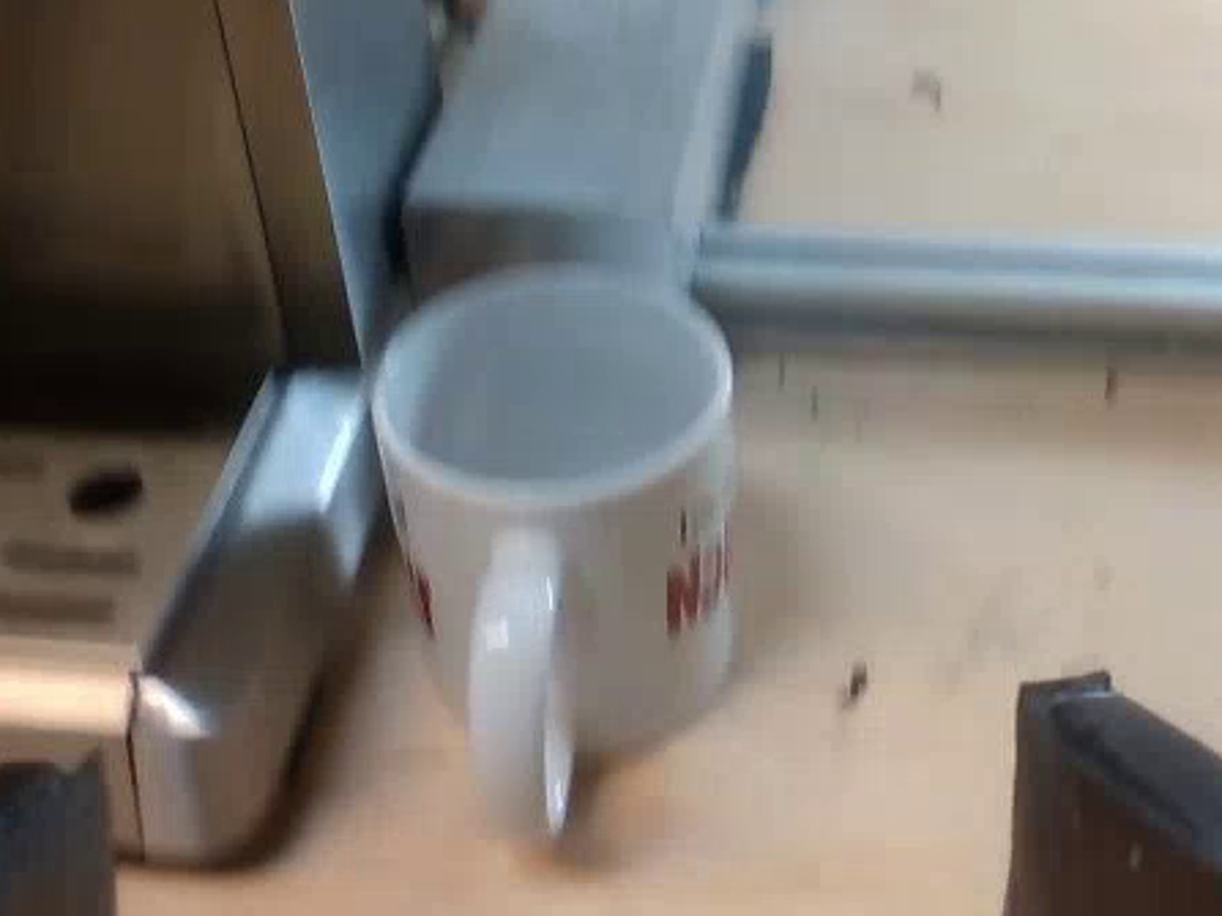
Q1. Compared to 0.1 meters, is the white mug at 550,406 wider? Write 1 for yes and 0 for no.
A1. 0

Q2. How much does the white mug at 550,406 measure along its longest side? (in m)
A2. 0.117 meters

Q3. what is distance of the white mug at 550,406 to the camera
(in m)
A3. 0.412 meters

